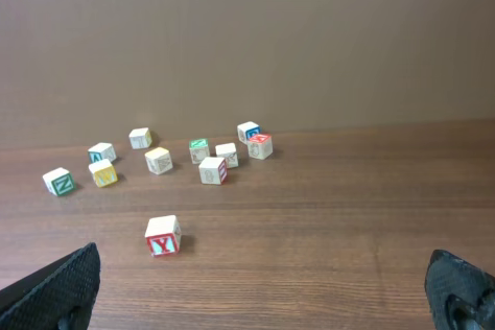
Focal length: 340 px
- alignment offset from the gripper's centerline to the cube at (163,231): left: 11.0 cm, down: 17.0 cm
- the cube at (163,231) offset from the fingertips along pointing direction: 22.0 cm
